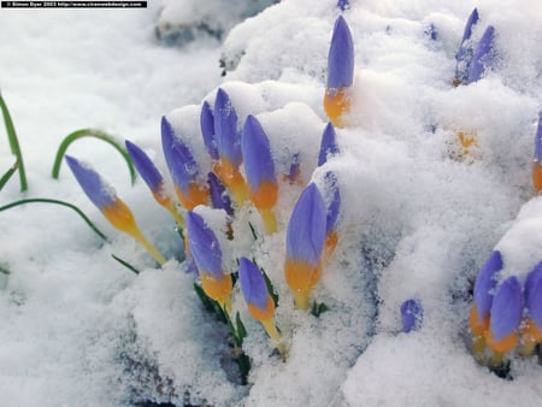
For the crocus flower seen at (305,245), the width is 1.1 centimeters.
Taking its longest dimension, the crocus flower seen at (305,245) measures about 3.9 centimeters.
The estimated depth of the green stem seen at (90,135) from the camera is 42.3 centimeters.
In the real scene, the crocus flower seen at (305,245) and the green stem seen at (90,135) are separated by 15.2 centimeters, point to point.
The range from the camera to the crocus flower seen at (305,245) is 30.7 centimeters.
